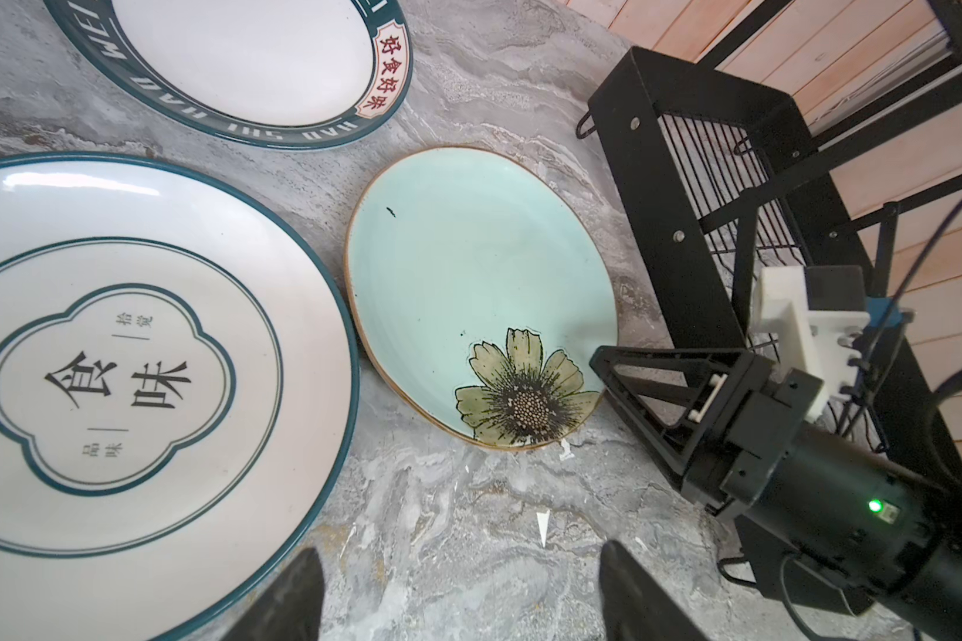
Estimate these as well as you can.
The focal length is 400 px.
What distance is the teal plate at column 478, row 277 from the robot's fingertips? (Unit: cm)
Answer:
Approximately 20.7 cm
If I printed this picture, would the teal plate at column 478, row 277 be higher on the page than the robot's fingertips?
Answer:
Yes
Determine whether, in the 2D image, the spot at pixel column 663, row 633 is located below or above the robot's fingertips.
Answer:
Below
